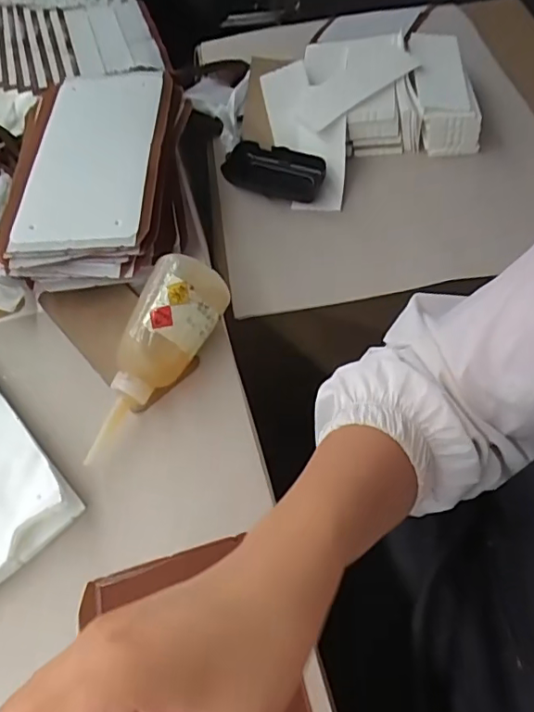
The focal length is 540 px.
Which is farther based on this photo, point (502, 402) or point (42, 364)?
point (42, 364)

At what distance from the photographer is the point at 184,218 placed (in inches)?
20.53

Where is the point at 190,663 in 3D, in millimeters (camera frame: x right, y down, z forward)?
(-26, 105, 186)

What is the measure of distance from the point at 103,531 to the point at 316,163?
1.356 ft

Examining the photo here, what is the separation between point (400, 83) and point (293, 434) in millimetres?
486

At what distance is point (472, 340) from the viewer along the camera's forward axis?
1.092ft

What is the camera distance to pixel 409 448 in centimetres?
32.5

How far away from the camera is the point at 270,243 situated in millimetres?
618

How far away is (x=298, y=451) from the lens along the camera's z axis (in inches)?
32.47

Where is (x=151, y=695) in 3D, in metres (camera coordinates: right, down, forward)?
(-0.038, 0.111, 0.178)

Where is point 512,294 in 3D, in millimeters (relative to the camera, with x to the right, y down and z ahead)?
(142, -36, 314)

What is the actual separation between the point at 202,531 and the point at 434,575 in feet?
0.729

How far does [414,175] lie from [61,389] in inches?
17.42

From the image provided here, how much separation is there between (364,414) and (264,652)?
16.6cm

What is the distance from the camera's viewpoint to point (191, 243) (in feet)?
1.701

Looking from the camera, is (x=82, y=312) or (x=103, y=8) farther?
(x=103, y=8)

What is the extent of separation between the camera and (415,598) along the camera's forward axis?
0.496 meters

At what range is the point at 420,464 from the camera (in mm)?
329

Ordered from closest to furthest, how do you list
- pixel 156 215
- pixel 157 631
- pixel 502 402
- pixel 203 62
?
pixel 157 631, pixel 502 402, pixel 156 215, pixel 203 62

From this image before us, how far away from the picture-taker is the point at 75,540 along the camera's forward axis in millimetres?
392

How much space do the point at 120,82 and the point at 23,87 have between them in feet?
0.656

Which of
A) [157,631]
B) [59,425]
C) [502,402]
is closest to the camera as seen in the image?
[157,631]

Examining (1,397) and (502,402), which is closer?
(502,402)
